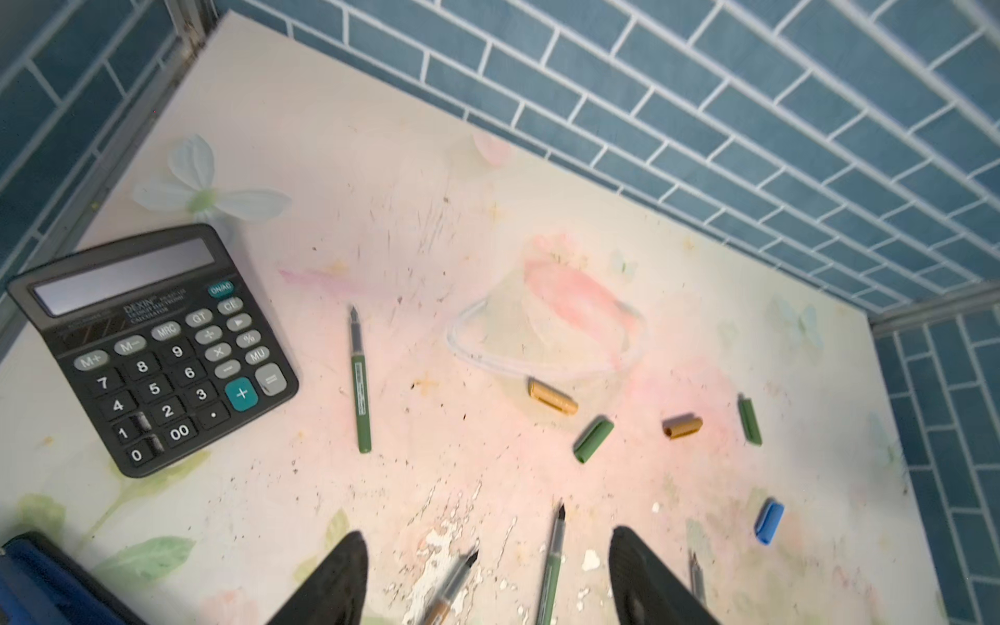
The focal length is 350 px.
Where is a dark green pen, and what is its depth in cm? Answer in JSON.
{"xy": [359, 372], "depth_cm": 31.2}
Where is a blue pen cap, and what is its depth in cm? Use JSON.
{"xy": [772, 511], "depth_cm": 43.8}
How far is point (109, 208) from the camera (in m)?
0.290
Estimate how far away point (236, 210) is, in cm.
32.4
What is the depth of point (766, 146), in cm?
43.5
